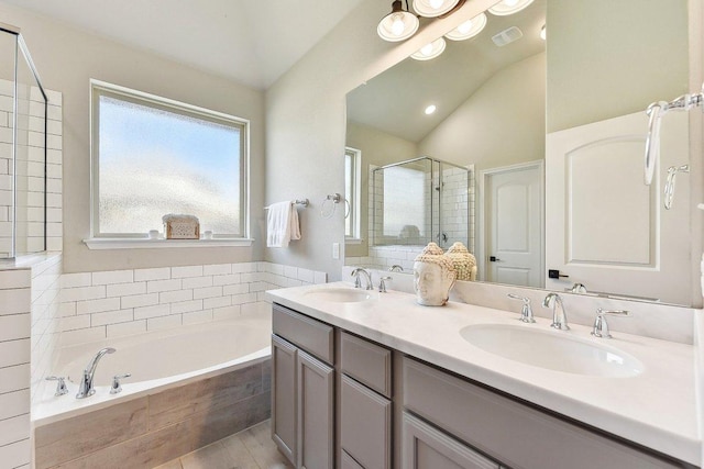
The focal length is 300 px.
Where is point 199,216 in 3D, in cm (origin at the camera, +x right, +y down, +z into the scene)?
(-137, -16, 268)

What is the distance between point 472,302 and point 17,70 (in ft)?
9.30

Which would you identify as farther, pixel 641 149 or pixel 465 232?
pixel 465 232

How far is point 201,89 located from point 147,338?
2091mm

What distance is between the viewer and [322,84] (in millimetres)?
2258

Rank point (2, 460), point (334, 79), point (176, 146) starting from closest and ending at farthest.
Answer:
point (2, 460), point (334, 79), point (176, 146)

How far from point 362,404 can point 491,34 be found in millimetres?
1645

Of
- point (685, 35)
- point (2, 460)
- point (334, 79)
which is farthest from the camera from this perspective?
point (334, 79)

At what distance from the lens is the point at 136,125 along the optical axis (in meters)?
2.36

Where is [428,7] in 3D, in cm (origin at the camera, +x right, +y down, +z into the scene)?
(38, -113, 149)

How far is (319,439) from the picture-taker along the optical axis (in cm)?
125

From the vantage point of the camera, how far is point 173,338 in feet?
7.64

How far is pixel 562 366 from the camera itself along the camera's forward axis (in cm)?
91

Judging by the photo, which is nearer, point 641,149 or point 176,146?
point 641,149

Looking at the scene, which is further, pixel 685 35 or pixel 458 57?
pixel 458 57

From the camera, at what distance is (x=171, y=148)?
8.27 feet

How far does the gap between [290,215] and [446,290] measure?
1.47 meters

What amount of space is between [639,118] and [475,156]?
544 millimetres

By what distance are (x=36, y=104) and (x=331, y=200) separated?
1.95m

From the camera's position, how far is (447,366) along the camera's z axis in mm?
786

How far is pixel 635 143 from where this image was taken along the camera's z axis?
0.95m

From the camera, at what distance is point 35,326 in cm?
134

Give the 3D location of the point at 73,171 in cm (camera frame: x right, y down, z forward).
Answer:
(-192, -43, 205)
